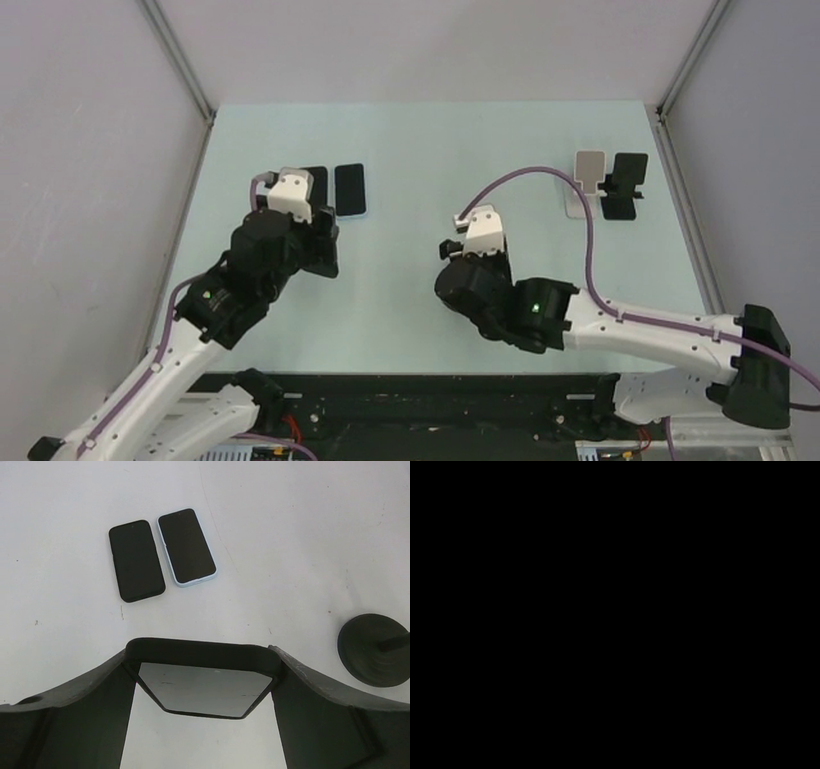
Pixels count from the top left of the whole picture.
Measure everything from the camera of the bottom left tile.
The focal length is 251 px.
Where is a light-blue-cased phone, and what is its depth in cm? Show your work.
Location: (187, 548)
Edge pixels: (167, 551), (205, 539)
Apparent size = √((205 − 167)² + (551 − 539)²) = 40 px
Actual size ≈ 6.9 cm
Distance = focal length × actual size / apparent size = 251 × 6.9 / 40 = 43.3 cm
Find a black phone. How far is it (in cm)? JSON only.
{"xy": [205, 686], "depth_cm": 13.6}
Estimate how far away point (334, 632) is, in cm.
39.4
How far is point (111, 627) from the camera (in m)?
0.399
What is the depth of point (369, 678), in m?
0.363
